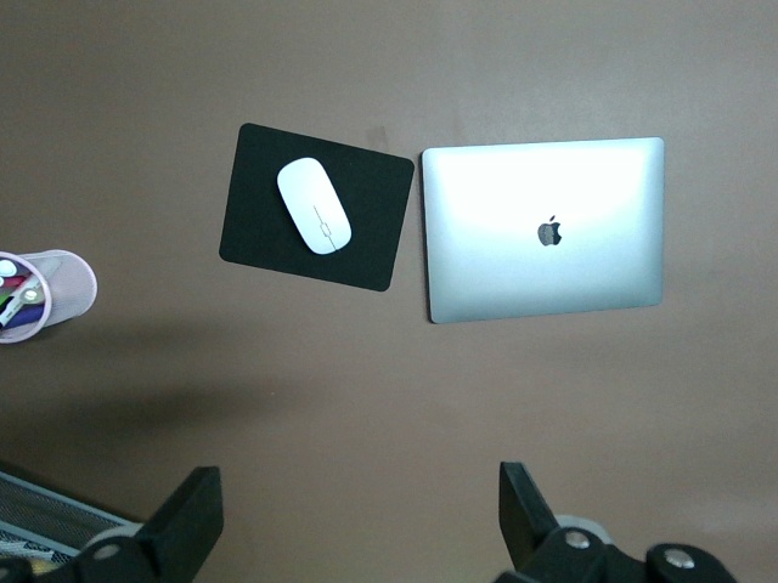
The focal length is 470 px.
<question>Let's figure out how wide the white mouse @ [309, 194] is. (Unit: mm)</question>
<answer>Something like 57 millimetres.</answer>
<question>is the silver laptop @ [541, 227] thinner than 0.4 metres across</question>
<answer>yep</answer>
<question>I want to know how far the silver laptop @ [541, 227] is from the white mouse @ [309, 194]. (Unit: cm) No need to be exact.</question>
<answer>I get 28 centimetres.</answer>
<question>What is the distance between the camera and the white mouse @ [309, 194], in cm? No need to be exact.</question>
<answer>The white mouse @ [309, 194] sits about 54 centimetres away.</answer>
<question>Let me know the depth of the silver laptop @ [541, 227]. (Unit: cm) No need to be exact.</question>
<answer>Roughly 58 centimetres.</answer>
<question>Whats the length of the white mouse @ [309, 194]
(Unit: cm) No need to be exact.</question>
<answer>Roughly 11 centimetres.</answer>
